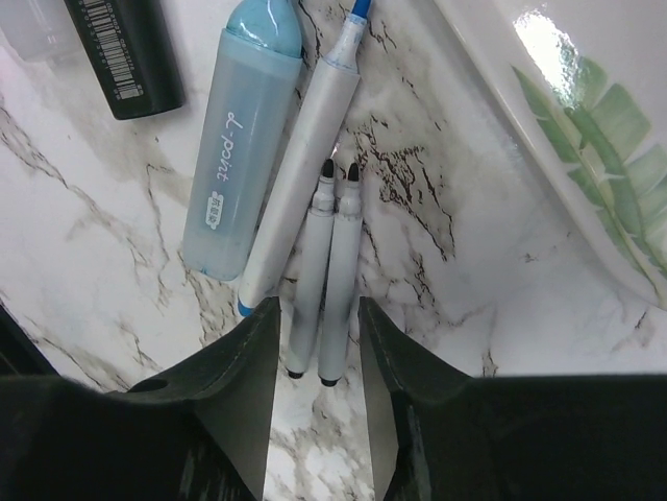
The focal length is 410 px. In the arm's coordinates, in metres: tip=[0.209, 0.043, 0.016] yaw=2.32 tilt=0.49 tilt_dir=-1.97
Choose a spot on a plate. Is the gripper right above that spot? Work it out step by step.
Plate: pixel (573, 68)
Going straight down, the gripper lands at: (319, 306)
Offset right in the image: about 0.069 m
Offset up in the image: about 0.079 m
Image right, in the arm's axes = (cos(yaw), sin(yaw)) = (cos(2.32), sin(2.32)) = (-0.681, 0.732)
Image up, in the arm's axes = (-sin(yaw), cos(yaw)) = (-0.732, -0.681)
Move = offset right * image right + offset up * image up = 0.069 * (-0.681, 0.732) + 0.079 * (-0.732, -0.681) = (-0.105, -0.003) m
New position = tip + move = (0.209, 0.043) + (-0.105, -0.003) = (0.104, 0.040) m
Distance to move = sqrt((-0.105)^2 + (-0.003)^2) = 0.105 m
Lined up (within 0.02 m)? 0.105 >= 0.02, so no
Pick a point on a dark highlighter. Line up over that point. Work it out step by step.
Dark highlighter: pixel (123, 36)
Going straight down, the gripper lands at: (319, 306)
Offset right in the image: about -0.053 m
Offset up in the image: about 0.089 m
Image right, in the arm's axes = (cos(yaw), sin(yaw)) = (cos(2.32), sin(2.32)) = (-0.681, 0.732)
Image up, in the arm's axes = (-sin(yaw), cos(yaw)) = (-0.732, -0.681)
Move = offset right * image right + offset up * image up = -0.053 * (-0.681, 0.732) + 0.089 * (-0.732, -0.681) = (-0.029, -0.099) m
New position = tip + move = (0.209, 0.043) + (-0.029, -0.099) = (0.180, -0.056) m
Distance to move = sqrt((-0.029)^2 + (-0.099)^2) = 0.103 m
Lined up already (within 0.02 m)? 0.103 >= 0.02, so no
